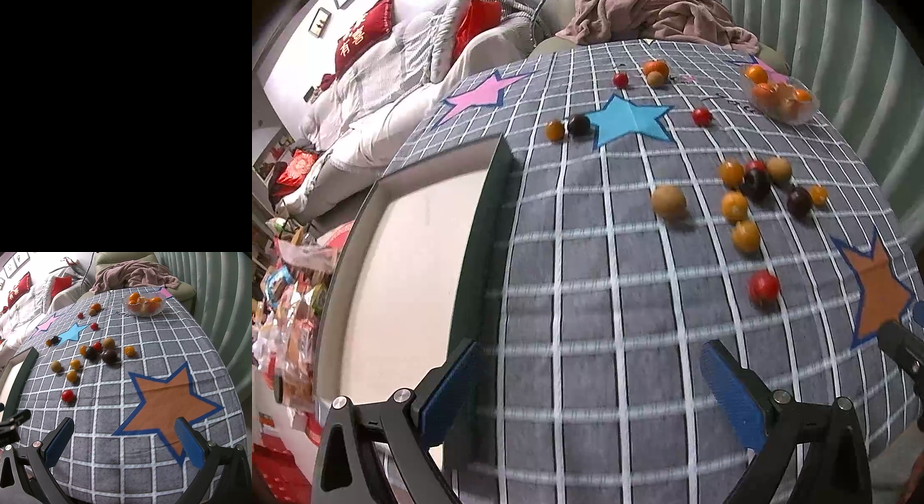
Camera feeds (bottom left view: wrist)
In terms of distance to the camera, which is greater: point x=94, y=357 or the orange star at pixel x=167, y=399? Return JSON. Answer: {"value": "point x=94, y=357"}
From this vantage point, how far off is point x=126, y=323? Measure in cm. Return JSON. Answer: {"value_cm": 29.2}
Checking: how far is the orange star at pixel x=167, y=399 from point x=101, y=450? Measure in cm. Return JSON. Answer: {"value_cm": 11.6}
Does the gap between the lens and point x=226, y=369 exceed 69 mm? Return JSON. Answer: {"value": true}
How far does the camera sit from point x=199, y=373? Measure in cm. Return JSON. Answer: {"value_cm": 17.3}
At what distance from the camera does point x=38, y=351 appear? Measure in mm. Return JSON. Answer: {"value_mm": 326}
